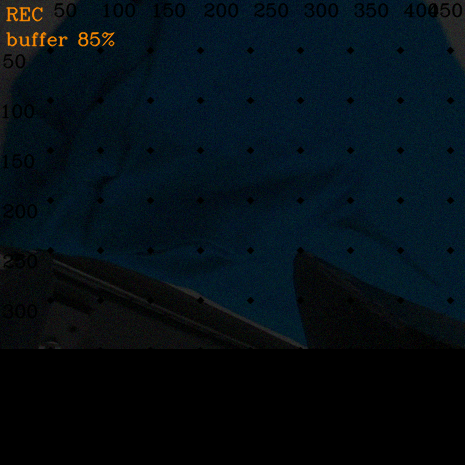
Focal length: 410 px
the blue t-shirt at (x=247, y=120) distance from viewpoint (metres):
0.25
